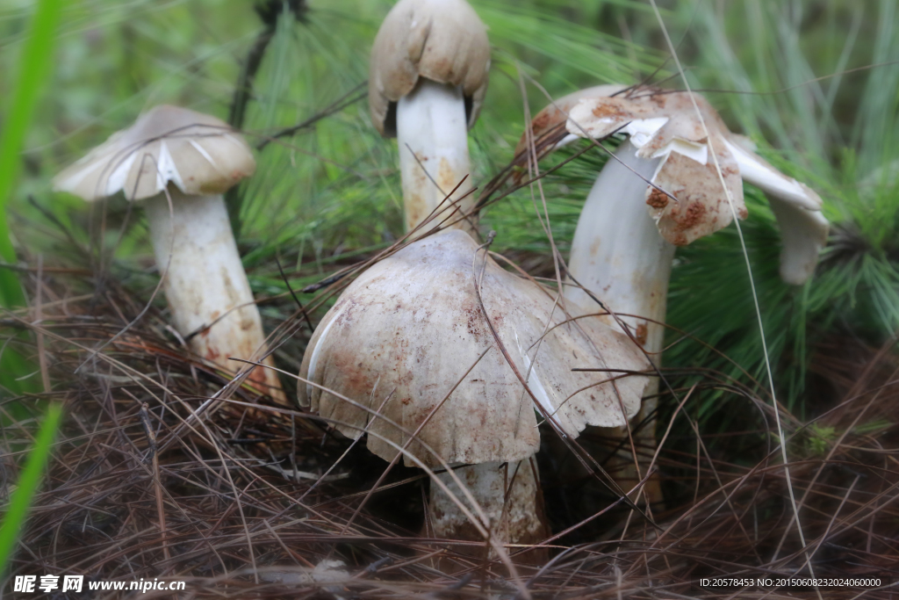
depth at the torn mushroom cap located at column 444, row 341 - 0.170 meters
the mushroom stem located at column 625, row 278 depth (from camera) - 0.214 meters
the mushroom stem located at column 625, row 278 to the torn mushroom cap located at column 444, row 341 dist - 0.068 meters
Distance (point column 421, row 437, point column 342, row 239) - 0.137 meters
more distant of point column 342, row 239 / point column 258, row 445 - point column 342, row 239
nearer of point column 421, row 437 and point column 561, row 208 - point column 421, row 437
